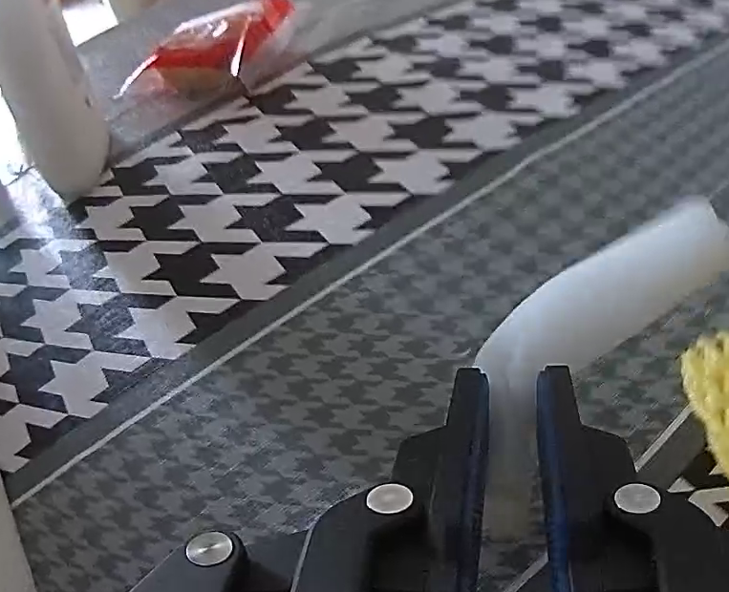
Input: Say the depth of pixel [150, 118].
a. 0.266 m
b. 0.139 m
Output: a. 0.266 m
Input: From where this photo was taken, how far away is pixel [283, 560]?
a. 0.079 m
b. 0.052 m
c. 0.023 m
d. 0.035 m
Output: a. 0.079 m
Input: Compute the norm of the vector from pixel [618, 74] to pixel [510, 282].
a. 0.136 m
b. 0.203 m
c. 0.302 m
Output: a. 0.136 m
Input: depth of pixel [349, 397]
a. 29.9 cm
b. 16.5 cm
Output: b. 16.5 cm
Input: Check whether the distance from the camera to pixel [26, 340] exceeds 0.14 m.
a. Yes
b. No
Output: a. Yes
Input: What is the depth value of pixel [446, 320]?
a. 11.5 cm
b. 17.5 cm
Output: b. 17.5 cm
